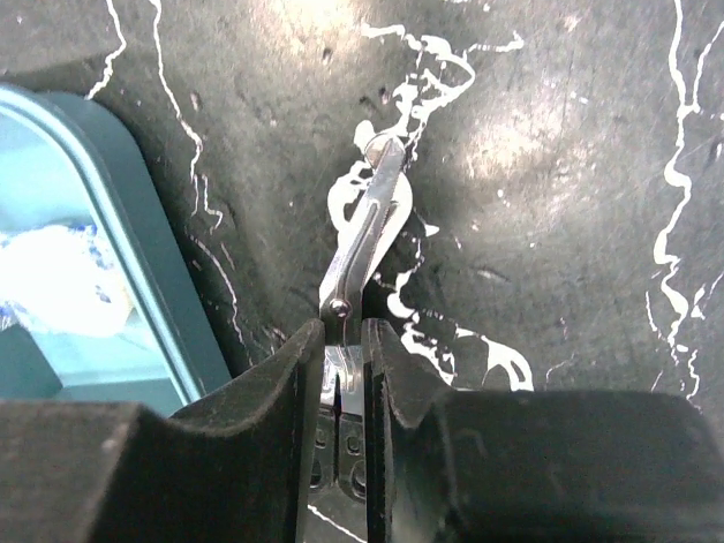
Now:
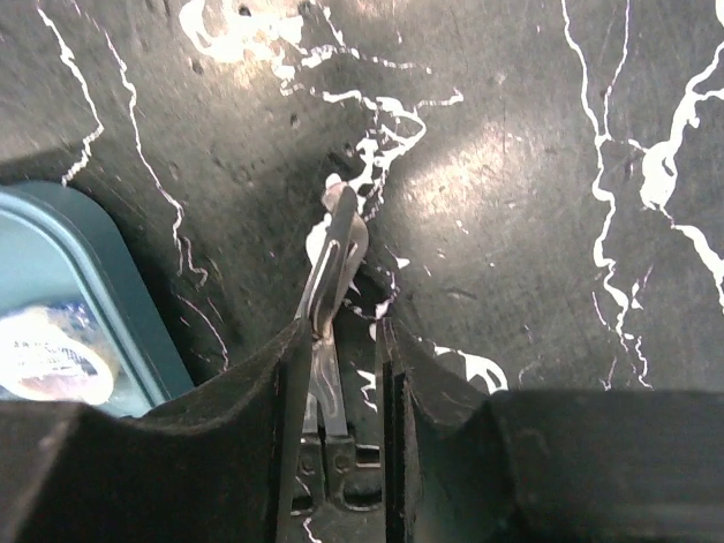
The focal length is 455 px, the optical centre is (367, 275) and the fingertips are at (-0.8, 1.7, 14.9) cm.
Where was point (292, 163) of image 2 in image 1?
[320, 104]
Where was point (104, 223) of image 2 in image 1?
[126, 146]
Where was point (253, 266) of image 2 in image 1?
[270, 215]
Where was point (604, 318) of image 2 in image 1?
[656, 324]
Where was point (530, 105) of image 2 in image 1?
[604, 60]
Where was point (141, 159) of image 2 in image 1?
[162, 84]
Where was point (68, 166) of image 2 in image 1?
[90, 85]
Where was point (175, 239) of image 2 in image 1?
[192, 176]
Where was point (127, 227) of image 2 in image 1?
[147, 156]
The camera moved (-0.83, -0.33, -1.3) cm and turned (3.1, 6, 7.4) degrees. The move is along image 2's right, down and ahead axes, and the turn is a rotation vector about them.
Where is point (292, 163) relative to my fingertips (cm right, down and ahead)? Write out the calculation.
Match in image 1: (320, 104)
Lens distortion: small
Corrected for the turn = (320, 104) rotated by (-3.1, -6, -7.4) degrees = (252, 139)
Shift in x = 252 − 292 = -40 px
Pixels from centre = 252 − 367 = -115 px
Depth = (focal length × move right − pixels from centre × move ahead) / shift = (455 × (-0.83) − (-115) × (-1.3)) / (-40) = (-377.65 − 149.5) / (-40) = -527.15 / (-40) = 13.2 cm
Right of the camera = (x − centre x) × depth / focal length = (292 − 367) × 13.2 / 455 = -2.2 cm
Down from the camera = (y − centre y) × depth / focal length = (163 − 275) × 13.2 / 455 = -3.2 cm
From the fingertips = (right, down, depth) − fingertips = (-2.2, -3.2, 13.2) − (-0.8, 1.7, 14.9) = (-1.4, -4.9, -1.7) cm
Between the fingers? no
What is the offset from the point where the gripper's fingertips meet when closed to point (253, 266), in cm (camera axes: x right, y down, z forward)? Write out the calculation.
Match in image 1: (270, 215)
Lens distortion: small
Corrected for the turn = (270, 215) rotated by (-3.1, -6, -7.4) degrees = (214, 255)
Shift in x = 214 − 253 = -39 px
Pixels from centre = 214 − 367 = -153 px
Depth = (focal length × move right − pixels from centre × move ahead) / shift = (455 × (-0.83) − (-153) × (-1.3)) / (-39) = (-377.65 − 198.9) / (-39) = -576.55 / (-39) = 14.8 cm
Right of the camera = (x − centre x) × depth / focal length = (253 − 367) × 14.8 / 455 = -3.7 cm
Down from the camera = (y − centre y) × depth / focal length = (266 − 275) × 14.8 / 455 = -0.3 cm
From the fingertips = (right, down, depth) − fingertips = (-3.7, -0.3, 14.8) − (-0.8, 1.7, 14.9) = (-2.9, -2.0, -0.1) cm
Between the fingers? maybe
